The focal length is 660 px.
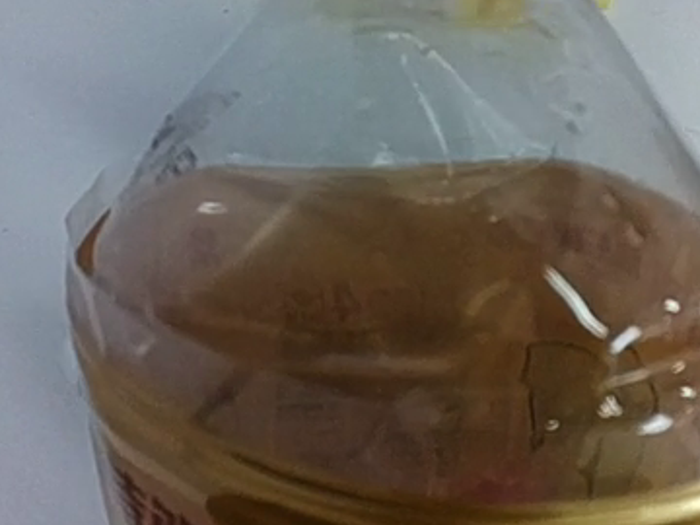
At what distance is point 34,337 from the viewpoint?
32.6 cm

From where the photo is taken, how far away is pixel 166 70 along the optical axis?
1.204 ft

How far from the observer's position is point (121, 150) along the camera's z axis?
354mm

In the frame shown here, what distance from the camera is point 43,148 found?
36.5 cm

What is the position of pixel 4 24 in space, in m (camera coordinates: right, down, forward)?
(-0.251, -0.162, 0.409)

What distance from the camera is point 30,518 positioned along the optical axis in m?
0.296

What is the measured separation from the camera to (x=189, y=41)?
371mm

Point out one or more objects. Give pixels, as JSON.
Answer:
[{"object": "amber bottle", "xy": [440, 370]}]

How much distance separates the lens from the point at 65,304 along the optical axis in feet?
1.080

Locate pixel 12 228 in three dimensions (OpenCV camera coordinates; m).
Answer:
(-0.195, -0.015, 0.350)

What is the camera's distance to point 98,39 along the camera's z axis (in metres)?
0.385
